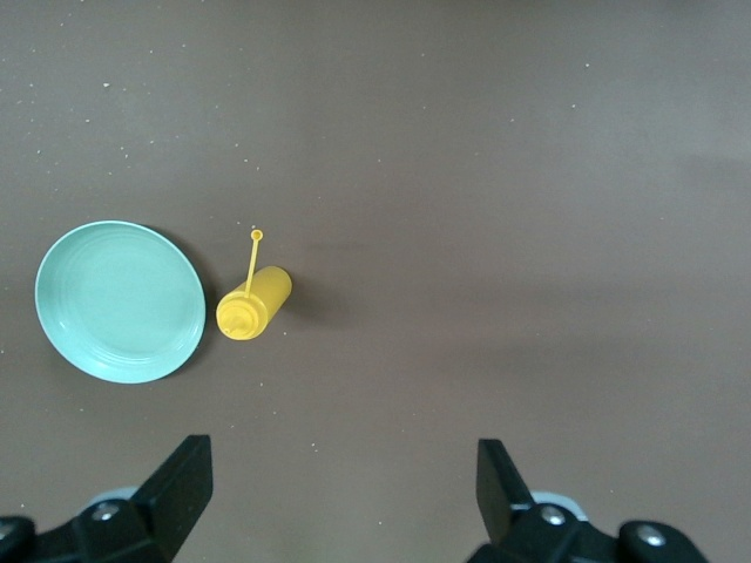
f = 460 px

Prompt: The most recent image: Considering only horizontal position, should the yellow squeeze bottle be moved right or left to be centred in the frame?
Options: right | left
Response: right

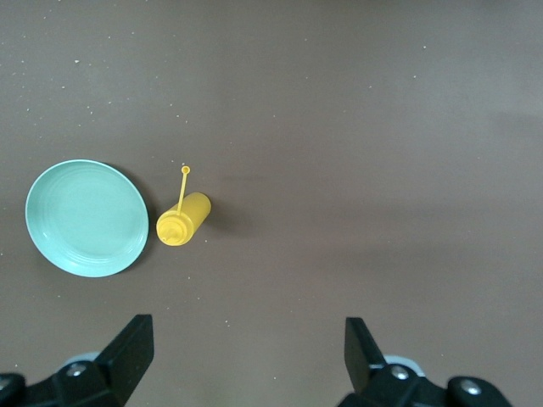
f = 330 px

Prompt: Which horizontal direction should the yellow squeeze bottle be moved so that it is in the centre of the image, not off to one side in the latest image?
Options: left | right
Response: right

